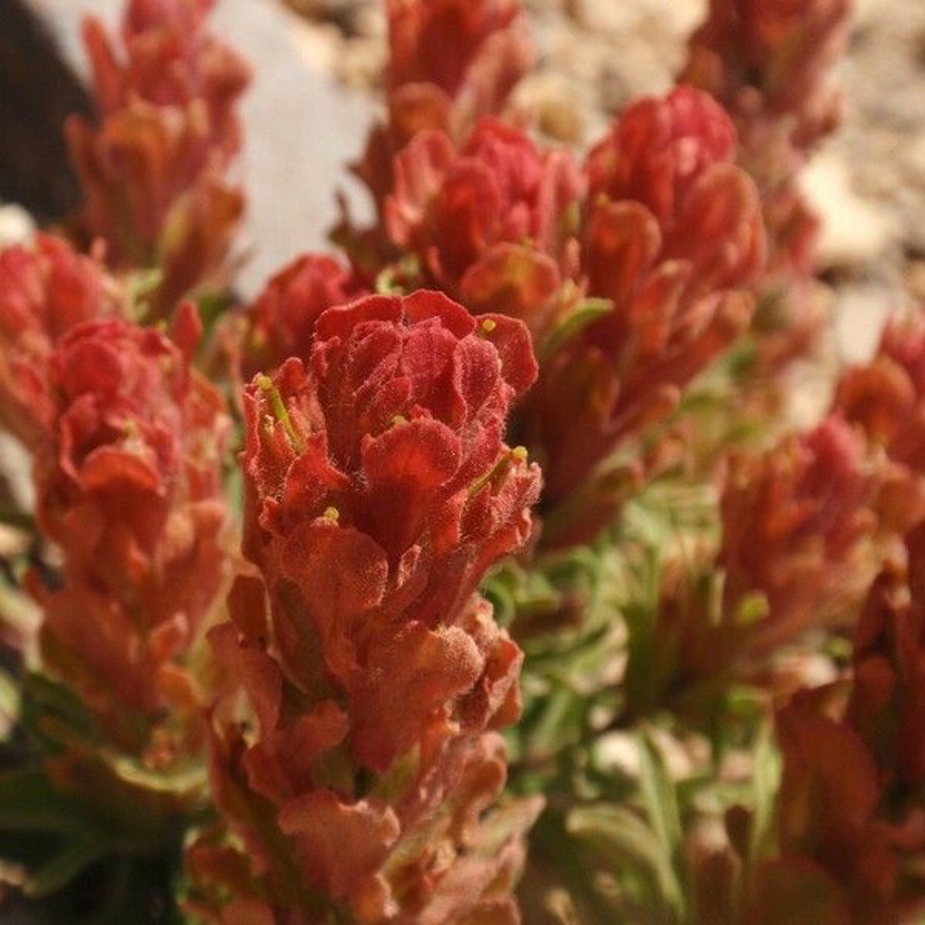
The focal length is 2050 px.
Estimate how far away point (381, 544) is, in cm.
15.3
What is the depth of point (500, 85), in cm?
22.0
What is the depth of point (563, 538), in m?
0.209
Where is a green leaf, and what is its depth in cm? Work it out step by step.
Pixel: (662, 816)
Edge pixels: (643, 731), (682, 916)
Apparent size = √((682 − 643)² + (916 − 731)²) = 189 px
Actual size ≈ 2.0 cm
Distance = focal length × actual size ÷ apparent size = 2050 × 2.0 ÷ 189 = 21.7 cm
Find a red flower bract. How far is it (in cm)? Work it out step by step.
Pixel: (380, 611)
Edge pixels: (361, 921), (398, 301)
Apparent size = √((398 − 361)² + (921 − 301)²) = 621 px
Actual size ≈ 4.8 cm
Distance = focal length × actual size ÷ apparent size = 2050 × 4.8 ÷ 621 = 15.8 cm
